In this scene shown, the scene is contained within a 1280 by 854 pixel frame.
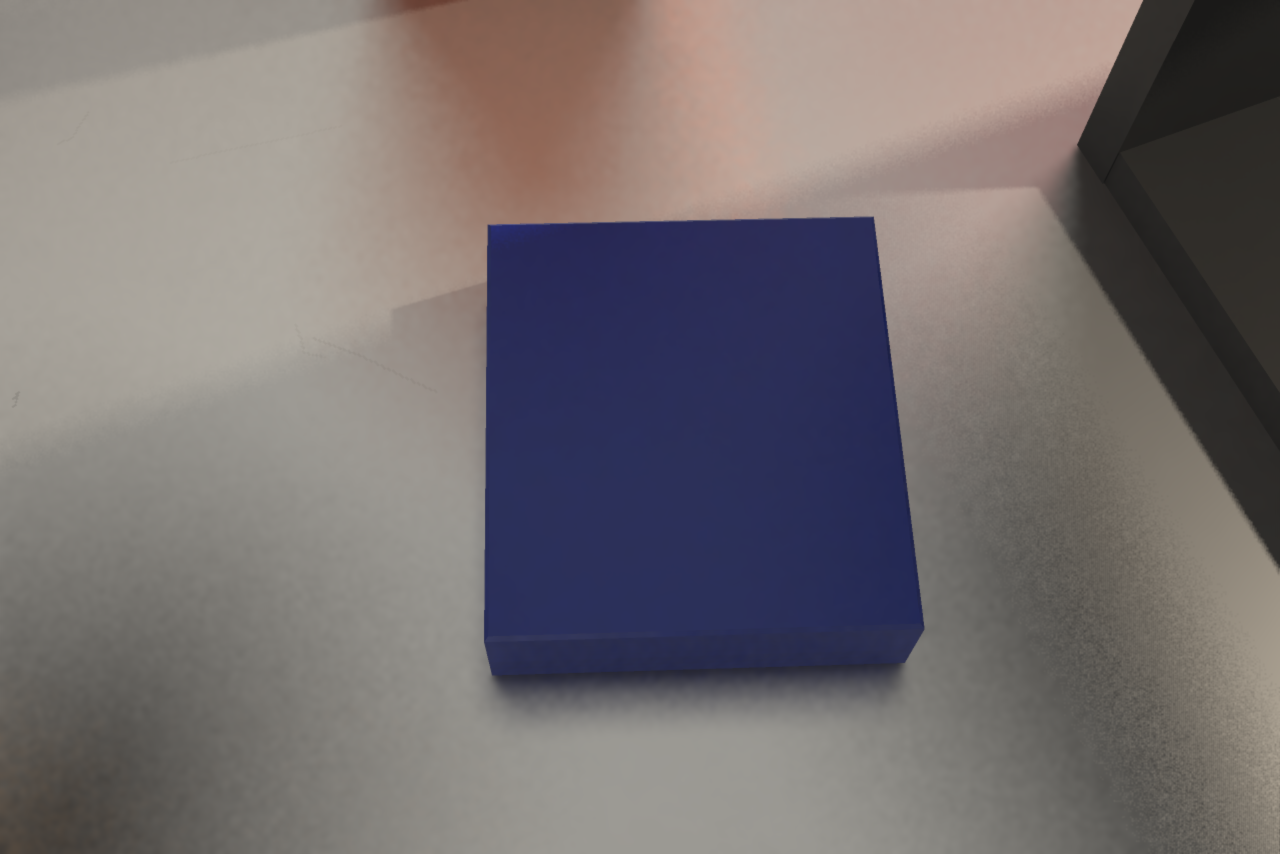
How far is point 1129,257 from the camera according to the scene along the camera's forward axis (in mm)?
333

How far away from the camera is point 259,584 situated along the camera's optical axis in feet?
0.97

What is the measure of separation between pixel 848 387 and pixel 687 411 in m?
0.03

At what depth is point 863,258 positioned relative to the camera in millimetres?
306

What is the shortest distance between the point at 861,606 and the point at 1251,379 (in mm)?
104

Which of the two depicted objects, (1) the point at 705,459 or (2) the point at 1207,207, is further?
(2) the point at 1207,207

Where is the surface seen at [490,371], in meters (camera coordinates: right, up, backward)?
(-0.029, 0.011, -0.293)

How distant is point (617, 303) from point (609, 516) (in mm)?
45

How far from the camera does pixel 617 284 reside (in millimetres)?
302

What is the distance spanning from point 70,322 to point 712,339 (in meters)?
0.14

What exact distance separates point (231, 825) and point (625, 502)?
0.09 metres

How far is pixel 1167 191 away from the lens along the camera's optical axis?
0.33 m

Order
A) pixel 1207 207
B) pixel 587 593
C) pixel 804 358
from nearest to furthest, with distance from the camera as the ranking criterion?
pixel 587 593 → pixel 804 358 → pixel 1207 207

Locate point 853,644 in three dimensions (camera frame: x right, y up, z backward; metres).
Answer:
(0.039, -0.040, -0.280)

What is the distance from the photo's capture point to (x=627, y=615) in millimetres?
272

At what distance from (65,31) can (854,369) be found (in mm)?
202

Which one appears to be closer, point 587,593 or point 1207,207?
point 587,593

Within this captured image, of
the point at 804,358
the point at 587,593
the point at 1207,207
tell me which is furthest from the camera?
the point at 1207,207

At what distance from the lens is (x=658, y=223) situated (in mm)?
309

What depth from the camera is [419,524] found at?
0.30 meters

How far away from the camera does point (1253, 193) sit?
32.7 cm

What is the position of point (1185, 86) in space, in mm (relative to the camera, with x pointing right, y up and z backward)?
(113, 71, -317)
